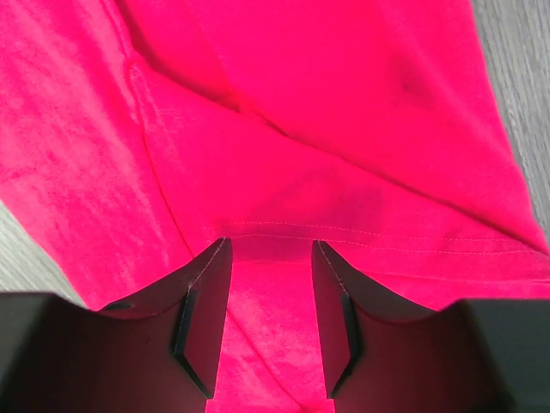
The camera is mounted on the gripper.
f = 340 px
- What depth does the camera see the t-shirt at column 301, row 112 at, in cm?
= 14.9
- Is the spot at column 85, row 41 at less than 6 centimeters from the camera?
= no
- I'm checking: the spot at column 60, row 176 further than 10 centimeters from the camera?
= yes
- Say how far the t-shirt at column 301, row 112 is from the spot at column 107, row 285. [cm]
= 12.7
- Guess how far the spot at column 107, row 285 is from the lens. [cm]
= 16.9
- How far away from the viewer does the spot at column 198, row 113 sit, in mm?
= 147
